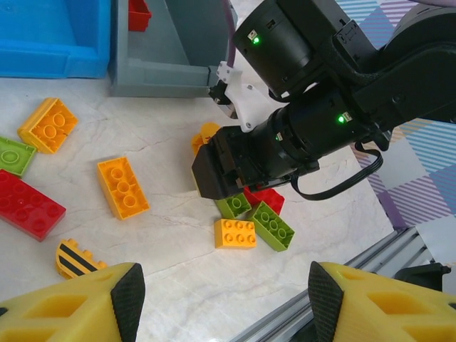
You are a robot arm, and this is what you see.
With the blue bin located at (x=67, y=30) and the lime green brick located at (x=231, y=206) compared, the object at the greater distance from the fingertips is the blue bin.
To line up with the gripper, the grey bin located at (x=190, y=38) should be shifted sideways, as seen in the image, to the right.
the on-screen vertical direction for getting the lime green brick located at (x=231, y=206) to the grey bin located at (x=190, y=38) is up
